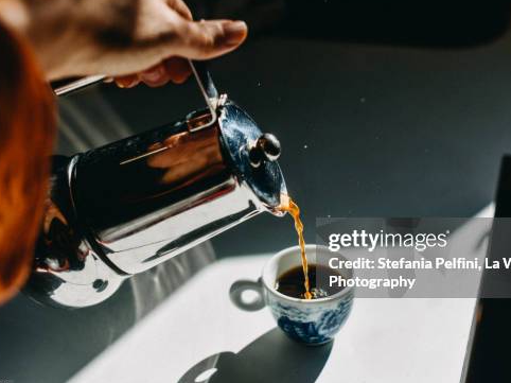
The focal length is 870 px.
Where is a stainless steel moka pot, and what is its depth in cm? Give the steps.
Location: (152, 198)
Opposite edges: (24, 290), (270, 135)
Apparent size = √((270 − 24)² + (290 − 135)²) = 291 px
True size ≈ 18.0 cm
Distance = focal length × true size / apparent size = 870 × 18.0 / 291 = 53.8 cm
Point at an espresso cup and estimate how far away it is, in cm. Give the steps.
Location: (293, 308)
Opposite edges: (239, 280), (345, 321)
Apparent size = √((345 − 239)² + (321 − 280)²) = 114 px
True size ≈ 7.6 cm
Distance = focal length × true size / apparent size = 870 × 7.6 / 114 = 58.0 cm
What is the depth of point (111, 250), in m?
0.55
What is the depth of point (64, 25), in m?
0.46
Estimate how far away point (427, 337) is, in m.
0.61
